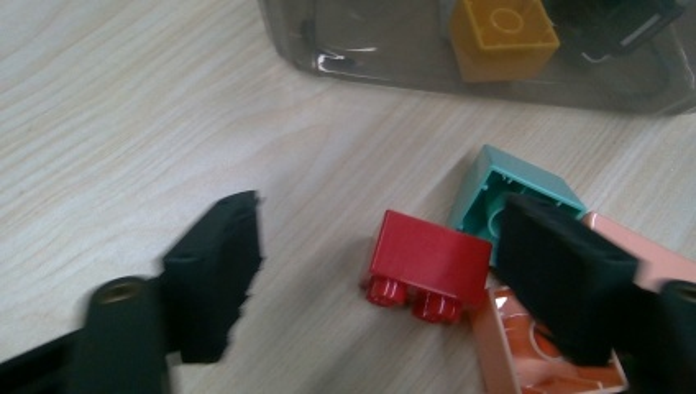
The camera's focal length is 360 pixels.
Am I right that the red brick is wider than 0.7 inches?
[A] No [B] Yes
=> B
